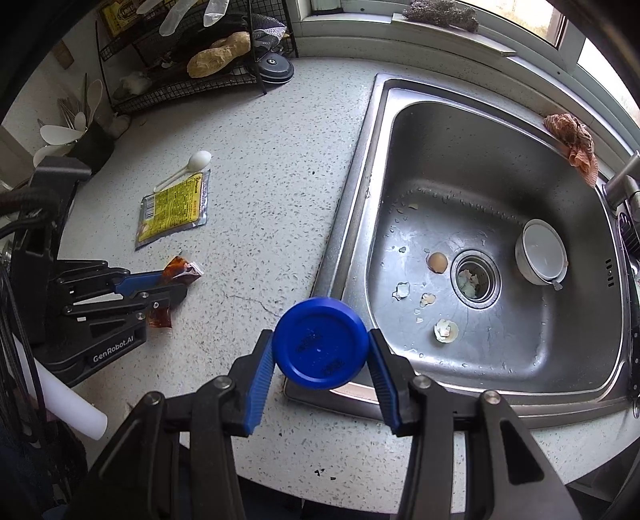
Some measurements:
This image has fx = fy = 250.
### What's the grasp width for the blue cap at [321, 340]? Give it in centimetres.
3.9 cm

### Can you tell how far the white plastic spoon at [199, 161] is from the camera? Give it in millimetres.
227 mm

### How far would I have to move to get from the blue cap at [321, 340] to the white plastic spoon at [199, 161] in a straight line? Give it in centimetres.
24.0 cm

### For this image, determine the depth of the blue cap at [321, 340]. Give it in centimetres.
9.8 cm

